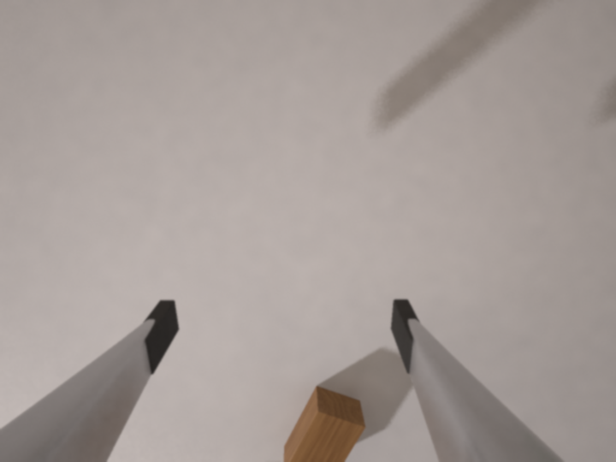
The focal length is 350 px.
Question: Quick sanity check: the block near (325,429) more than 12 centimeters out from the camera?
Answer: yep

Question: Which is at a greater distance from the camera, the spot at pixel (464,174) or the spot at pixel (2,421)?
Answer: spot at pixel (2,421)

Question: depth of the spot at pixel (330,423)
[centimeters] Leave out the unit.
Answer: 20.0

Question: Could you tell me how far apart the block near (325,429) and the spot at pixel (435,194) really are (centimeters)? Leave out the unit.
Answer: 14.5

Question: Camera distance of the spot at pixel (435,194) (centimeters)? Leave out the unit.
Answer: 18.1

